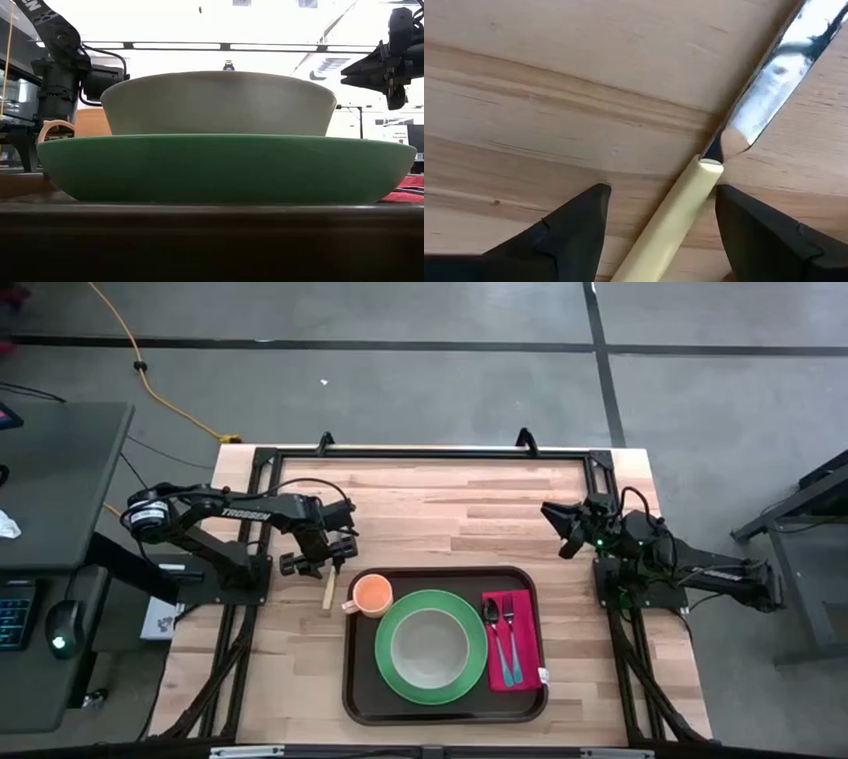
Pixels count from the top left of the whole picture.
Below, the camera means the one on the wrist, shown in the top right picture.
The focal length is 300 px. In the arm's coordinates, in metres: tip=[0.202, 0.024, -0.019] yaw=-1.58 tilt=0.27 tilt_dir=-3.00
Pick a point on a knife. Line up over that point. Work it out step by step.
Knife: pixel (693, 187)
Going straight down, the gripper lands at: (663, 199)
Gap right in the image ≈ 0.007 m
Gap up in the image ≈ 0.018 m
Image right, in the arm's axes = (cos(yaw), sin(yaw)) = (cos(-1.58), sin(-1.58)) = (-0.009, -1.000)
Image up, in the arm's axes = (-sin(yaw), cos(yaw)) = (1.000, -0.009)
Move = gap right · image right + gap up · image up = 0.007 · (-0.009, -1.000) + 0.018 · (1.000, -0.009) = (0.018, -0.007) m
Target = tip + move = (0.202, 0.024) + (0.018, -0.007) = (0.220, 0.017) m
Distance to move = √(0.018² + (-0.007)²) = 0.019 m
Lined up already (within 0.02 m)? 0.019 < 0.02, so yes
